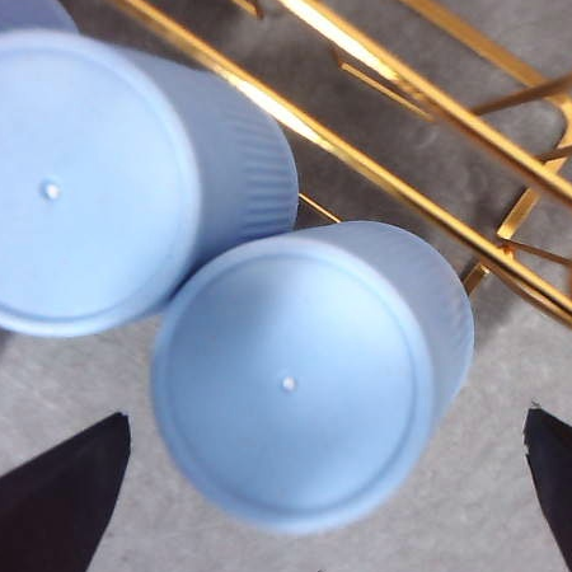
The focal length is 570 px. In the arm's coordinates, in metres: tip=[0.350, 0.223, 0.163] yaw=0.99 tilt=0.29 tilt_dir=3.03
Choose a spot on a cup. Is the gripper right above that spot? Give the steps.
Cup: pixel (313, 352)
Where the gripper would land: (332, 430)
Error right in the picture ~ -0.003 m
Error up in the picture ~ 0.019 m
Picture right, in the arm's axes = (cos(yaw), sin(yaw)) = (cos(0.99), sin(0.99)) = (0.549, 0.836)
Picture up, in the arm's axes = (-sin(yaw), cos(yaw)) = (-0.836, 0.549)
Move = error right * picture right + error up * picture up = -0.003 * (0.549, 0.836) + 0.019 * (-0.836, 0.549) = (-0.018, 0.008) m
Target = tip + move = (0.350, 0.223) + (-0.018, 0.008) = (0.332, 0.231) m
Distance to move = sqrt((-0.018)**2 + 0.008**2) = 0.01970 m
Lined up (within 0.02 m)? 0.01970 < 0.02, so yes
